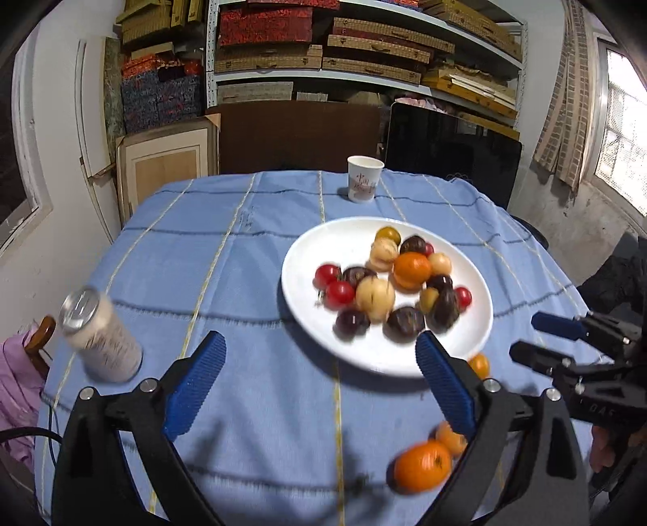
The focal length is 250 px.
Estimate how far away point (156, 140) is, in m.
0.972
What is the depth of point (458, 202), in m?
0.543
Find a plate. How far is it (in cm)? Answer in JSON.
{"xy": [342, 242], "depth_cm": 34.8}
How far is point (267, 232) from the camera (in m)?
0.381
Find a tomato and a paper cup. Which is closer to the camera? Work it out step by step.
Tomato: pixel (328, 272), depth ≈ 27.1 cm
Paper cup: pixel (364, 170), depth ≈ 43.2 cm
Compare the depths: 27.1 < 43.2
Closer: tomato
